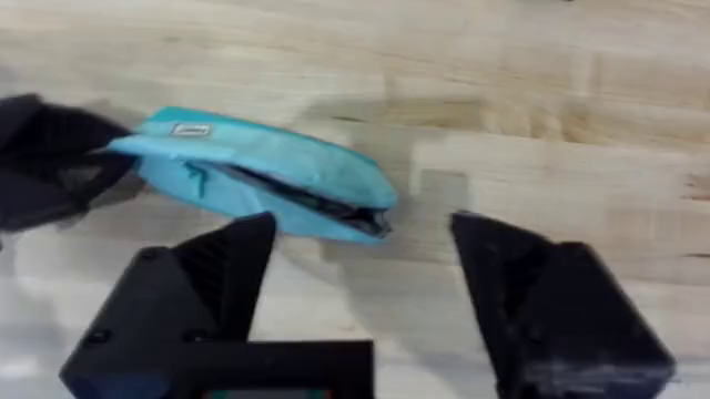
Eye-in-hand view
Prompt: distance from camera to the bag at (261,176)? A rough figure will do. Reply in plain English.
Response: The distance from the camera to the bag at (261,176) is 0.31 metres.

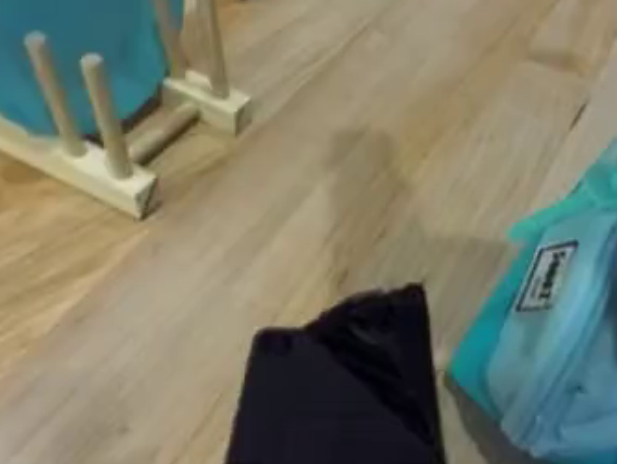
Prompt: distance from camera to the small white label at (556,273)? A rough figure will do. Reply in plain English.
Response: The distance from the camera to the small white label at (556,273) is 0.21 metres.

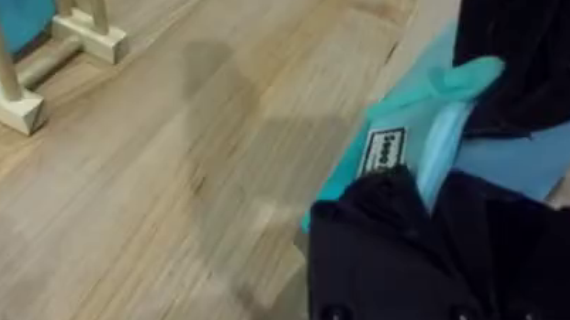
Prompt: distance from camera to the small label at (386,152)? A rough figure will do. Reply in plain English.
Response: The distance from the camera to the small label at (386,152) is 0.21 metres.

